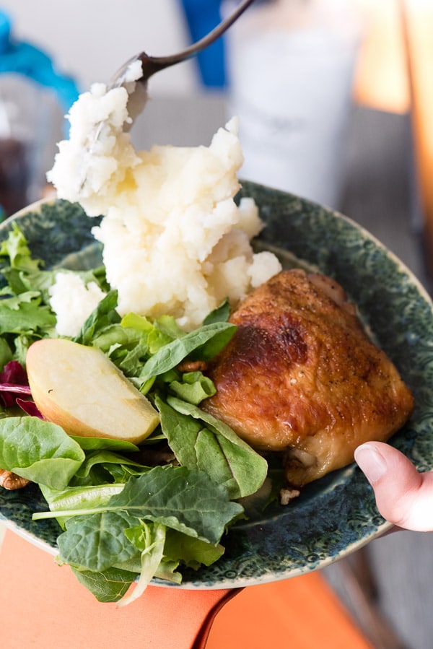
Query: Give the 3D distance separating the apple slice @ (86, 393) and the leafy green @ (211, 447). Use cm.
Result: 6.8 centimeters
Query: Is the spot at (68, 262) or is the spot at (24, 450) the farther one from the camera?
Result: the spot at (68, 262)
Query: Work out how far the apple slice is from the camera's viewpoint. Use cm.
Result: 51.0 centimeters
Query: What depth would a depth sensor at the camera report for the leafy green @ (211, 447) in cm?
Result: 50.4 centimeters
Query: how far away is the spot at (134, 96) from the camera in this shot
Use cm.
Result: 56.2 centimeters
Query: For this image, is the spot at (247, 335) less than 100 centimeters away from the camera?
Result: yes
